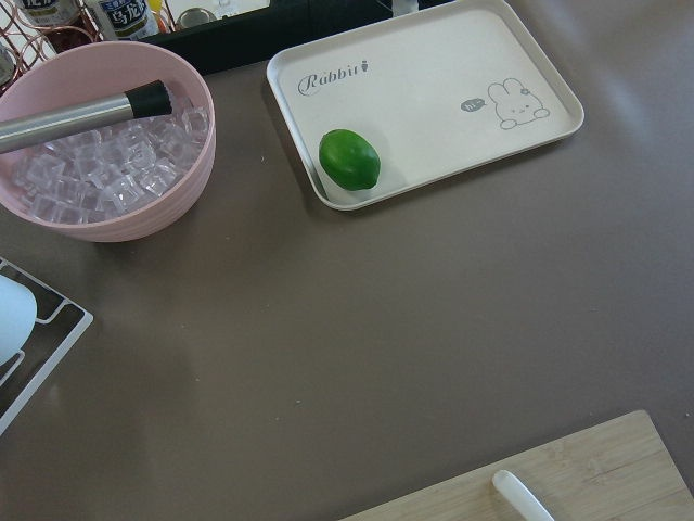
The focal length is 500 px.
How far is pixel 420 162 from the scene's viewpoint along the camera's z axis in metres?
0.53

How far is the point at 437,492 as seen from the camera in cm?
39.2

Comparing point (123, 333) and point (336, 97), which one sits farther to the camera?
point (336, 97)

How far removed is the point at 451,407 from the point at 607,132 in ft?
1.14

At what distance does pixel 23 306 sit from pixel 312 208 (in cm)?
26.3

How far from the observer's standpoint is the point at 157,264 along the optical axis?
0.49 meters

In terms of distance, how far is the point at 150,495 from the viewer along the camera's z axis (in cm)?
40.7

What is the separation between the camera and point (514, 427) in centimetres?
42.5

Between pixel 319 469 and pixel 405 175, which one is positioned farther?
pixel 405 175

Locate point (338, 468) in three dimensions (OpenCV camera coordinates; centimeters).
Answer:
(-0.7, 16.8, 41.4)

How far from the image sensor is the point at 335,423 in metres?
0.43

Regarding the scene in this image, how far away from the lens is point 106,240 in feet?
1.46

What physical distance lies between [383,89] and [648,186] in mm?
300

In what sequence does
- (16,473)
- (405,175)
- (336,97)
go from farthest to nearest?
(336,97) > (405,175) > (16,473)

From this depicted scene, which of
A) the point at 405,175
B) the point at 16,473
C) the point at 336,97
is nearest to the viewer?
the point at 16,473

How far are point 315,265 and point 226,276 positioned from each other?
86 mm

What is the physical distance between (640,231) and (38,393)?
1.909ft

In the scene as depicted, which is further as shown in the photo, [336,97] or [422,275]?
[336,97]

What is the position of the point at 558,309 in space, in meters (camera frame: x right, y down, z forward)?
(0.196, 0.043, 0.467)

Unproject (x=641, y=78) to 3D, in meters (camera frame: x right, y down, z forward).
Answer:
(0.338, -0.213, 0.578)

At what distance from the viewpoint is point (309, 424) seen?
428 mm

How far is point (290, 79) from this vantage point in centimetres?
58.0

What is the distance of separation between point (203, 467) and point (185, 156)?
27.1 cm
